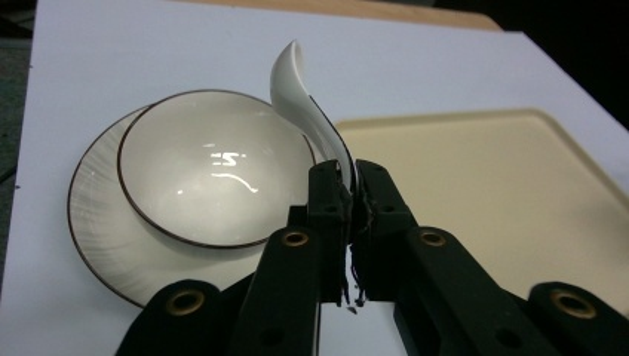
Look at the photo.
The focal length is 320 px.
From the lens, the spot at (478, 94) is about 46.8 cm away.
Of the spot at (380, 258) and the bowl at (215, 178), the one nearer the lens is the spot at (380, 258).
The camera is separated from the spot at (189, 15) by 37.7 cm.
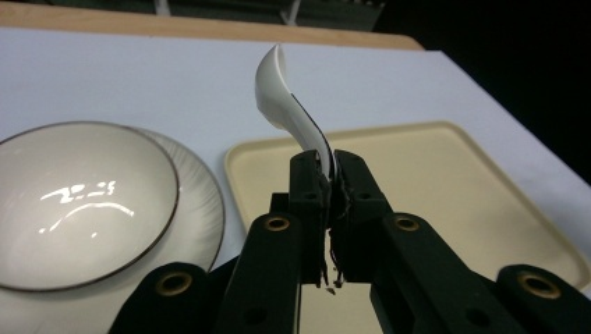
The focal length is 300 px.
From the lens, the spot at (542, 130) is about 78.6 cm away.
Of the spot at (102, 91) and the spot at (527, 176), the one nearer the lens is the spot at (102, 91).
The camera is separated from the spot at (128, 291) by 20.2 cm.
